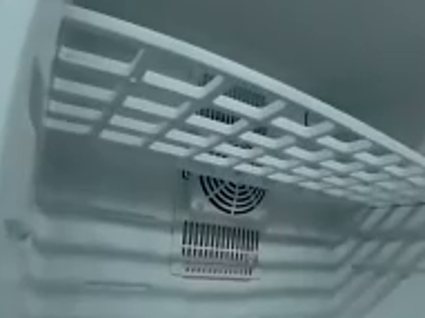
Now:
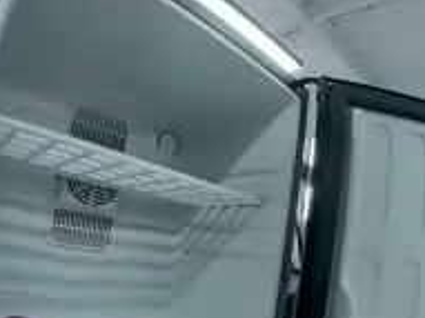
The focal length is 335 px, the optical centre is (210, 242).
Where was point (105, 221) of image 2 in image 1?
[250, 235]
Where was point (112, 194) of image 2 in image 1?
[260, 196]
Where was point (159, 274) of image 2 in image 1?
[318, 304]
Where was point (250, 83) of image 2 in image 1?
out of view
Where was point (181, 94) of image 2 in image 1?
[348, 46]
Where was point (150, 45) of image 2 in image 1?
out of view
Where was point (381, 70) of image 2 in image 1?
out of view
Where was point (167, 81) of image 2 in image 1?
[335, 24]
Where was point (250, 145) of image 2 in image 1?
out of view
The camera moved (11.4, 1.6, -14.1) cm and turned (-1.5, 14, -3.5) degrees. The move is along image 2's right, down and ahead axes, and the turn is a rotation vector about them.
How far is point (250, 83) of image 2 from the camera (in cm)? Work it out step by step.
In image 1: out of view, so can't triangulate
Depth by eye ≈ 41.7 cm
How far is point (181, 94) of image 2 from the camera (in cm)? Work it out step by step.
In image 1: (348, 46)
Lens distortion: too large to triangulate
Depth by eye ≈ 44.9 cm
